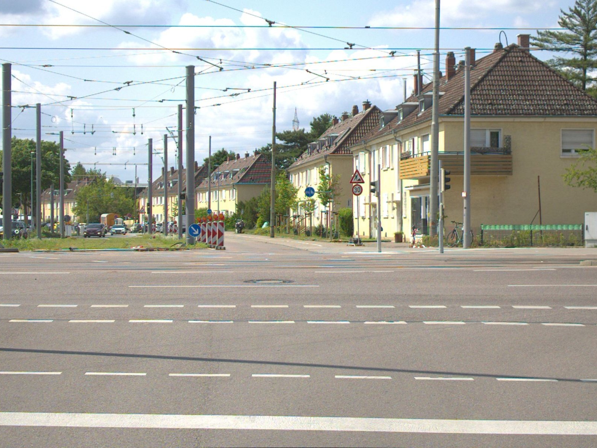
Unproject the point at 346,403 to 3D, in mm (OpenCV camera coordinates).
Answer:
(366, 1369, 9864)

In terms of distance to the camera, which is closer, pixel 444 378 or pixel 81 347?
pixel 444 378

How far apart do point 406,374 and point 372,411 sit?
6.44 feet

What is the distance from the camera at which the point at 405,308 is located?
672 inches

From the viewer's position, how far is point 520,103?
63.6 metres

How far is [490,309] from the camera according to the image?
17044 millimetres

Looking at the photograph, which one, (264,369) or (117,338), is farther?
(117,338)

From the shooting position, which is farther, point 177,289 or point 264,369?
point 177,289

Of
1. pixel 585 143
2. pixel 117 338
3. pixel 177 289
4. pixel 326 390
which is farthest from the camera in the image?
pixel 585 143

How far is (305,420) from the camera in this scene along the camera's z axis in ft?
29.6

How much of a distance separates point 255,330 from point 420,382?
413 centimetres

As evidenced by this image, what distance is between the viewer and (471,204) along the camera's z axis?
62953 millimetres

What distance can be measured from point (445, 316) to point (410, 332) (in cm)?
188

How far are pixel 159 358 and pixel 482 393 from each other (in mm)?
3269

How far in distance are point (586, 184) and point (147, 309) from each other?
163 feet

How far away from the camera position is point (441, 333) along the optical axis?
47.5 feet

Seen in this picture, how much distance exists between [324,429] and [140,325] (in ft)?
21.6

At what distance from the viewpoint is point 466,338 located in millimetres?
13981

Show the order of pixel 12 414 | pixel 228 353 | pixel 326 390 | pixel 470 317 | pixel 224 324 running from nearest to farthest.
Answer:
1. pixel 12 414
2. pixel 326 390
3. pixel 228 353
4. pixel 224 324
5. pixel 470 317

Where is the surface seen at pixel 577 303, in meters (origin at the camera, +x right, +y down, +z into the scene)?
(3.92, 1.10, 17.98)

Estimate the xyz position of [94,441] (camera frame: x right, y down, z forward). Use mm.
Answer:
(-1286, 1367, 8079)

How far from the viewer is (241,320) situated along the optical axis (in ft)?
50.8

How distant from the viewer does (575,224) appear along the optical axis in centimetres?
5132
